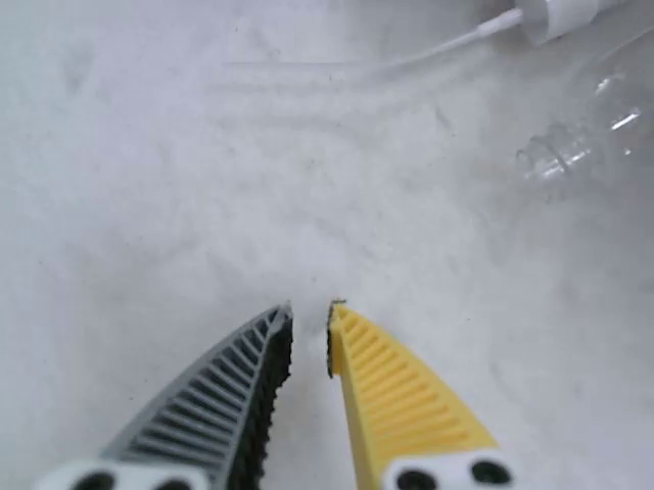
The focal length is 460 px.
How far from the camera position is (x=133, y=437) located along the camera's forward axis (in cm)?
8.1

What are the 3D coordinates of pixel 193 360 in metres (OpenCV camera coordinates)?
(-0.048, 0.041, 0.164)

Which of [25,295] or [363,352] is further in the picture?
[25,295]

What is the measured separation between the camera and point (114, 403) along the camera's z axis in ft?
0.56

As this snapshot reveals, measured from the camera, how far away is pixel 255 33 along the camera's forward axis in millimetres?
193

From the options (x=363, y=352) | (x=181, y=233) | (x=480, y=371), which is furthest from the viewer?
(x=181, y=233)

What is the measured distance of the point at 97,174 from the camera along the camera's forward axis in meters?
0.20

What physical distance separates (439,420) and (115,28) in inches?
8.57

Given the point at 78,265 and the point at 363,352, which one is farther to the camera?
the point at 78,265

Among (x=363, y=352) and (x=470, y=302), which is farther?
(x=470, y=302)

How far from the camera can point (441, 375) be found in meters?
0.14

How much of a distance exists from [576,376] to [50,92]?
242 mm

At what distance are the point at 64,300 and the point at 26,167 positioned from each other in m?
0.07

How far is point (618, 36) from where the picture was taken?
15.6 cm

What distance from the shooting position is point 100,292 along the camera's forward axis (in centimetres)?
18.2

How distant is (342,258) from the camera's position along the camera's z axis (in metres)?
0.16

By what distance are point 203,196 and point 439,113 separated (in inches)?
3.71

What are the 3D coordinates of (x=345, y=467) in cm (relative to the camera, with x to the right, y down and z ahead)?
(0.6, 7.0, 14.6)

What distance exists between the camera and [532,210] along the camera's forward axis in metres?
0.15

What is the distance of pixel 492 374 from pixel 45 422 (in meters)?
0.16

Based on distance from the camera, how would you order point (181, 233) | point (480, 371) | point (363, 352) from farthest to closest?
point (181, 233), point (480, 371), point (363, 352)

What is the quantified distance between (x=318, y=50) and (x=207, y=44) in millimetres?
50

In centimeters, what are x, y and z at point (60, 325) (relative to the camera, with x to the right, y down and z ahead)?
(-10.6, 3.1, 18.3)
